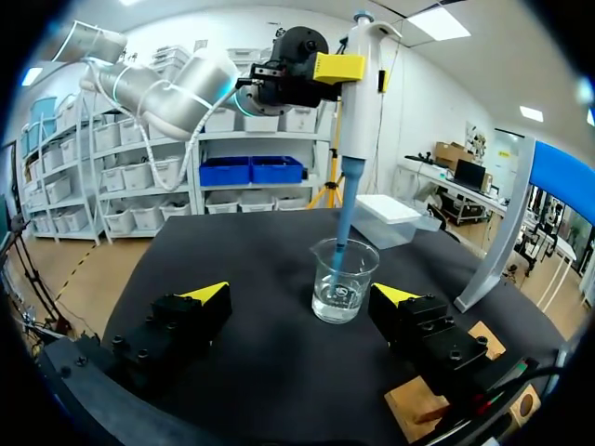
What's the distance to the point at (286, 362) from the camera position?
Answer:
14.9 cm
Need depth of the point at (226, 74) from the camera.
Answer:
25.6 cm
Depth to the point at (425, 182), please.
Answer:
250.7 cm
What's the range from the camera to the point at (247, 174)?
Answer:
148.6 cm
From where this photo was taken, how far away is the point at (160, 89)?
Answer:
21.6 cm
